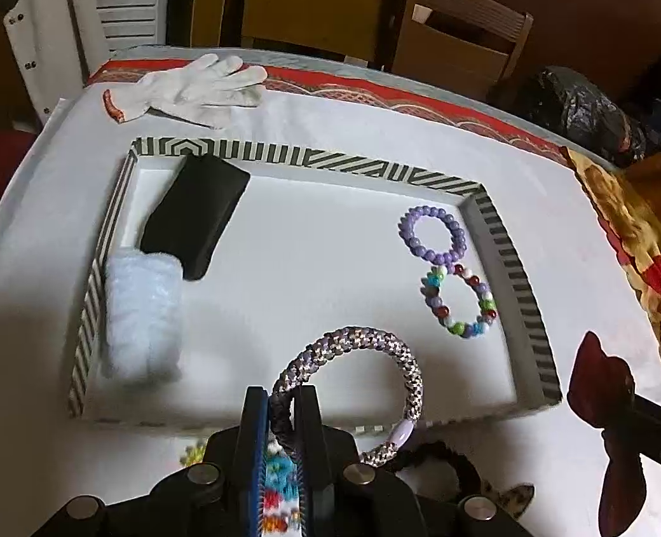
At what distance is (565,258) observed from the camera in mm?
423

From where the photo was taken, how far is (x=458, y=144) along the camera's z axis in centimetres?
48.9

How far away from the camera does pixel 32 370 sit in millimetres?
188

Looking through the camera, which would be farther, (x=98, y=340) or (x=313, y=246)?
(x=313, y=246)

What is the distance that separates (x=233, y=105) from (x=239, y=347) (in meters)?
0.283

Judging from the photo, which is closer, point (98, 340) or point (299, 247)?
point (98, 340)

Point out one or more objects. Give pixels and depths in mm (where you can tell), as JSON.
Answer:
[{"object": "black case", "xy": [197, 215], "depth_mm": 258}, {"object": "braided cord bangle", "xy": [362, 373]}, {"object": "fuzzy white roll", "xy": [143, 310], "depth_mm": 202}, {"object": "striped tray", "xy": [509, 255], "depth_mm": 333}]

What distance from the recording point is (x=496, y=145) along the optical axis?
0.529 m

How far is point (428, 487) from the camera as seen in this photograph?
8.75 inches

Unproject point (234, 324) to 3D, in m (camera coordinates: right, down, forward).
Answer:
(-0.063, 0.037, 0.250)

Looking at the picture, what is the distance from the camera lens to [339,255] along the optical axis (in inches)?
12.19

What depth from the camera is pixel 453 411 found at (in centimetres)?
26.0

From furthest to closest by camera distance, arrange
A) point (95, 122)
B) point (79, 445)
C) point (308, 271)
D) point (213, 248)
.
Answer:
point (95, 122) > point (308, 271) > point (213, 248) > point (79, 445)

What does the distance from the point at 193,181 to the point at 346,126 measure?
22.2 centimetres

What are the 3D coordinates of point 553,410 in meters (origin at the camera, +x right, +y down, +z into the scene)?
(0.201, 0.119, 0.289)

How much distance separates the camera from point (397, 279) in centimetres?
31.3

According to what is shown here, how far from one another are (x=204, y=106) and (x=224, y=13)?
2.225ft

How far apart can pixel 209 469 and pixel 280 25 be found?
98.9cm
